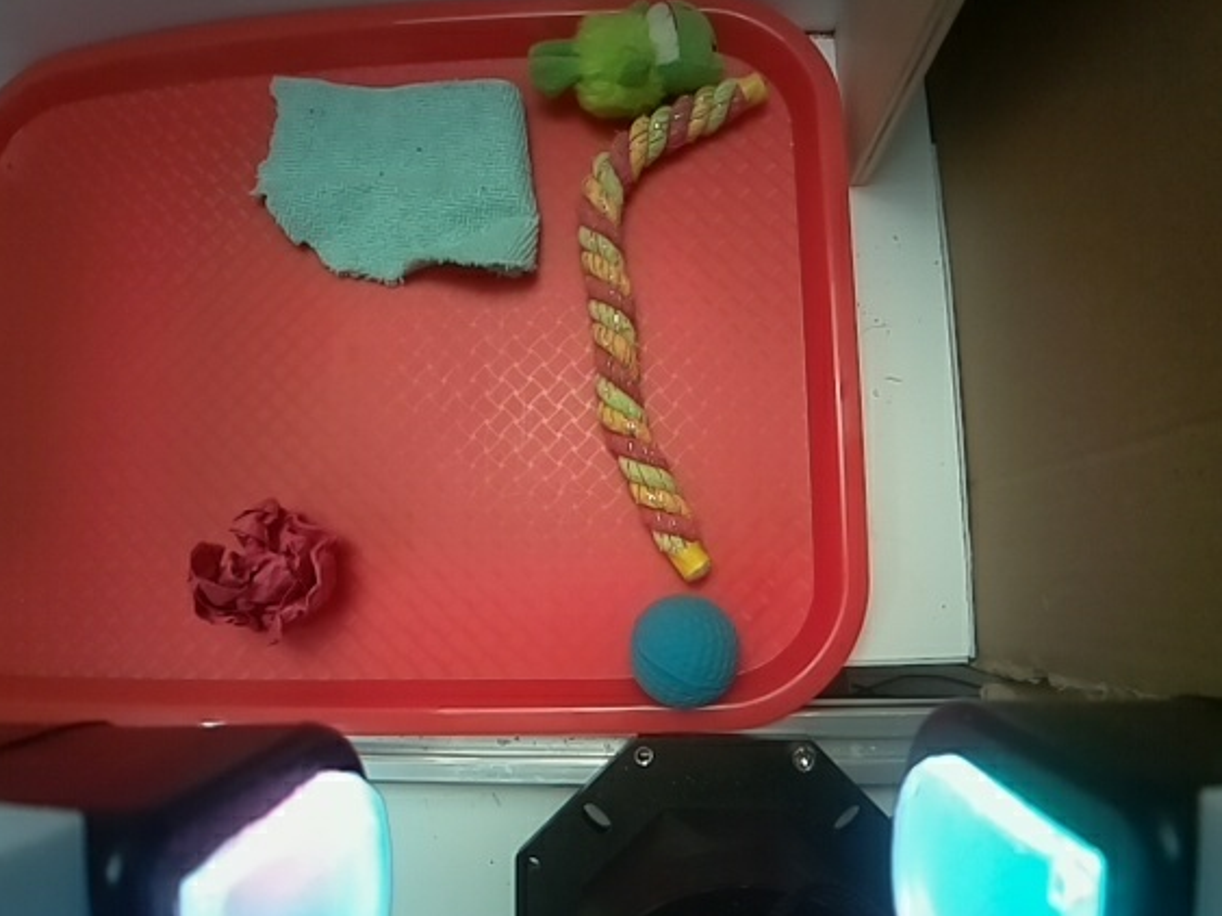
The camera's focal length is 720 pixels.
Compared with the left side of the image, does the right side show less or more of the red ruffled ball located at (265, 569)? less
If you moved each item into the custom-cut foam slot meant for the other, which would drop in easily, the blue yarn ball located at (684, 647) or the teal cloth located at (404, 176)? the blue yarn ball
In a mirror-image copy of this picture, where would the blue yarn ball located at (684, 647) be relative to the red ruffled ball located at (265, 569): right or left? left
